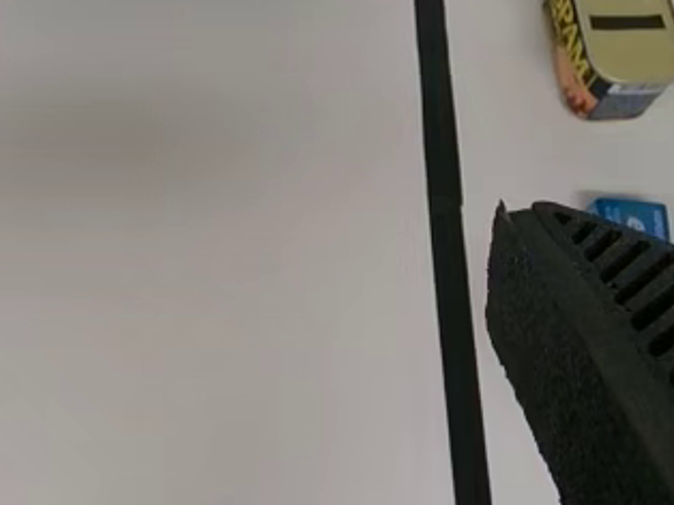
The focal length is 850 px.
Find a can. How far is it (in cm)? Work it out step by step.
Location: (610, 9)
Edge pixels: (552, 41), (672, 11)
Apparent size = √((672 - 552)² + (41 - 11)²) = 124 px
Real size ≈ 6.7 cm
Depth = focal length · real size / apparent size = 850 · 6.7 / 124 = 45.9 cm
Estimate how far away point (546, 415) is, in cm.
9.6
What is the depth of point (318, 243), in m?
0.458
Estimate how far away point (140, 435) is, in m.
0.415
